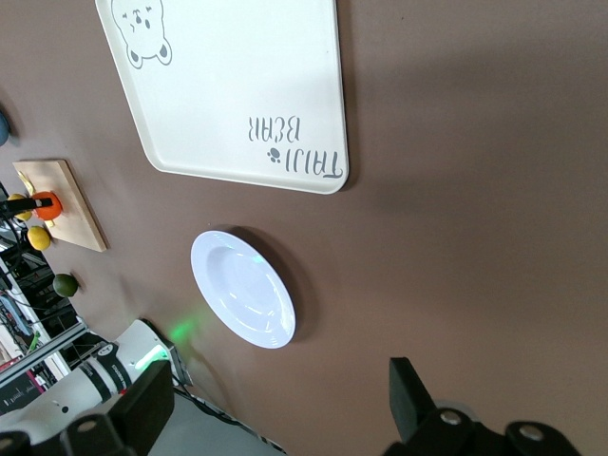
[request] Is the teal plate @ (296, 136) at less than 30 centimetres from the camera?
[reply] teal plate not visible
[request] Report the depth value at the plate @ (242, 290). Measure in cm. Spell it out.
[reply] sixty-two centimetres
